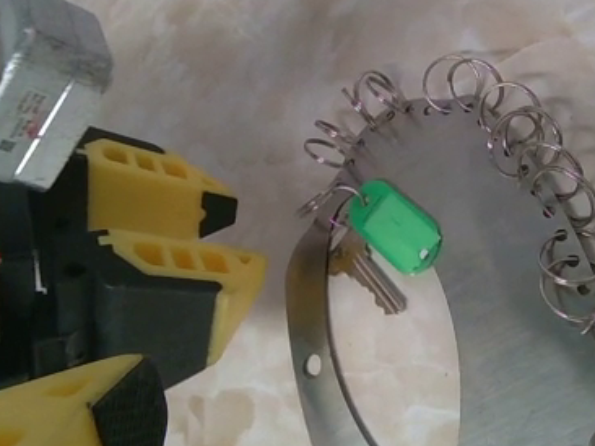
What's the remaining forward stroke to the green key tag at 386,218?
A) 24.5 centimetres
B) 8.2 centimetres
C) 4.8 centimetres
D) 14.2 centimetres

D

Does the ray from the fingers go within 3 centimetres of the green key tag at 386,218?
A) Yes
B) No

B

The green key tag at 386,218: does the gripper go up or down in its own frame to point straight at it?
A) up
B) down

B

